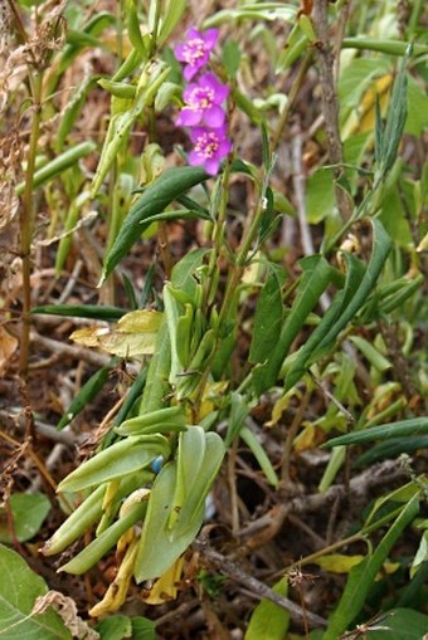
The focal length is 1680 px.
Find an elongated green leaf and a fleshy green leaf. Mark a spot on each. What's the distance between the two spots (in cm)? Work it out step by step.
Elongated green leaf: pixel (178, 502), depth ≈ 62.1 cm
Fleshy green leaf: pixel (295, 318), depth ≈ 67.9 cm
Gap across the image ≈ 8.2 cm
Depth gap = 67.9 - 62.1 = 5.8 cm
Distance = √(gap across the image² + depth gap²) = √(8.2² + 5.8²) = 10.0 cm
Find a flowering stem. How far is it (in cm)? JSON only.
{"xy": [218, 233], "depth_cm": 64.7}
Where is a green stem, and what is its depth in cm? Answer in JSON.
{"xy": [29, 221], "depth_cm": 71.6}
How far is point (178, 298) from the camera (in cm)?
63.9
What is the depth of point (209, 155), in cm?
66.4
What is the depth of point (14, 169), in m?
0.707
